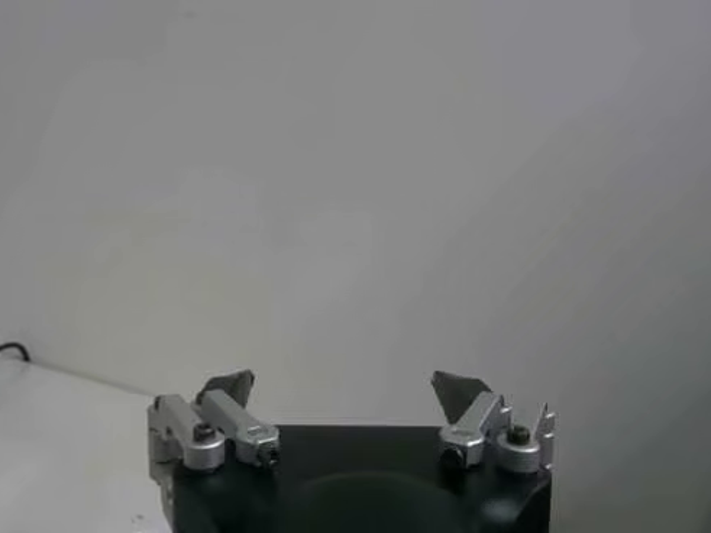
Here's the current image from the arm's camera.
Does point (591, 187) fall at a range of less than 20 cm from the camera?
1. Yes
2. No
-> 2
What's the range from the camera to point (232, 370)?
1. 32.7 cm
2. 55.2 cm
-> 2
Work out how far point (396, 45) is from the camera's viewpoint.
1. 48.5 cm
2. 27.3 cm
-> 1
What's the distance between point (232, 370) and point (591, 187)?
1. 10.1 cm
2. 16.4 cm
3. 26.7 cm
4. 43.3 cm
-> 4
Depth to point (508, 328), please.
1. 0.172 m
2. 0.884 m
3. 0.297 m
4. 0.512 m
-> 4
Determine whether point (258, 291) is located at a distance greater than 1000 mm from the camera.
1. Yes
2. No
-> 2
